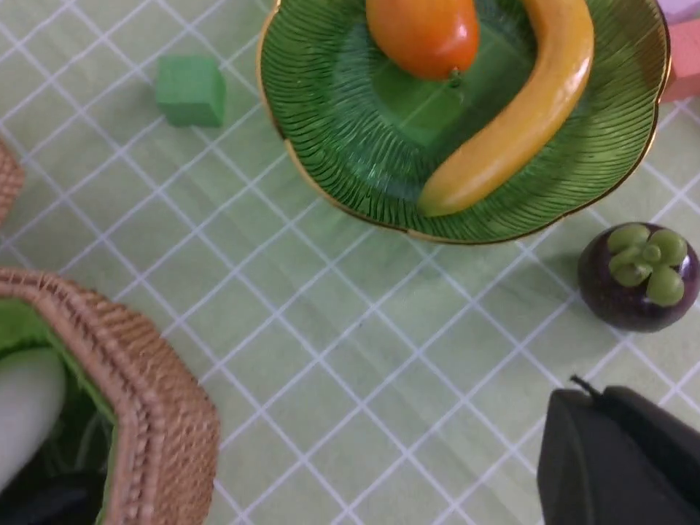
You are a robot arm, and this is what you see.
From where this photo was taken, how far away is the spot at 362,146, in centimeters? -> Estimated at 42.6 cm.
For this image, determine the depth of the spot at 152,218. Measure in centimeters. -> Around 44.9 cm.
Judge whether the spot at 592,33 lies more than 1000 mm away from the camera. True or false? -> false
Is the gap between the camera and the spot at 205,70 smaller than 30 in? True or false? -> true
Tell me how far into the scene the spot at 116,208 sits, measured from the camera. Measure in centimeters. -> Its depth is about 45.3 cm.
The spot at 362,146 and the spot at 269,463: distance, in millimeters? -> I get 207 mm.
